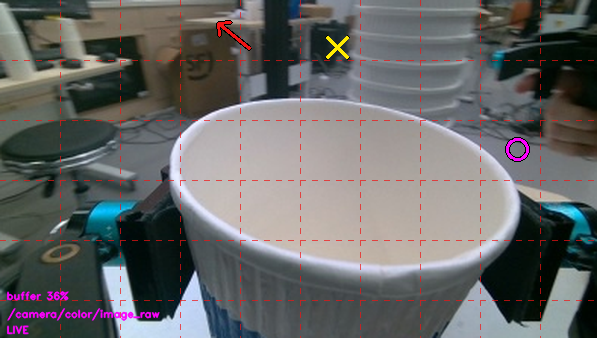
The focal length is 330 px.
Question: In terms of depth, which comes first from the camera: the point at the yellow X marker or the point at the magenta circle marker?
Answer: point at the magenta circle marker

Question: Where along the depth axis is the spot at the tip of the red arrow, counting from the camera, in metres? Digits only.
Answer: 2.11

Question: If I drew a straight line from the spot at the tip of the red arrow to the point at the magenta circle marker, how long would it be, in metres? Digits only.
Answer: 2.18

